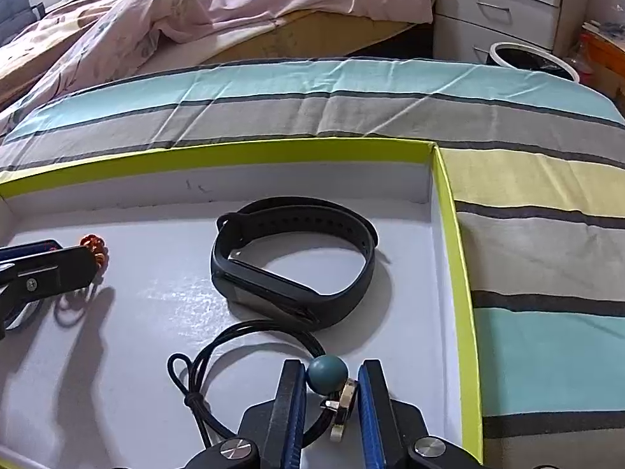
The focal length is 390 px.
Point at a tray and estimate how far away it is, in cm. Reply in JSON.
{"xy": [74, 397], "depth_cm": 13.4}
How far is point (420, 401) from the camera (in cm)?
12.6
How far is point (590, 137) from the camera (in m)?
0.205
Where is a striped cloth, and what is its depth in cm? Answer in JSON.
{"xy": [609, 377], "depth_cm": 12.0}
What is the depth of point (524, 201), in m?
0.176
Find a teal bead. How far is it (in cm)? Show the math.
Pixel: (325, 375)
Opposite edges: (327, 355), (327, 395)
Apparent size = 395 - 355 = 40 px
Physical size ≈ 1.3 cm
Distance from the camera = focal length * physical size / apparent size = 390 * 1.3 / 40 = 12.7 cm
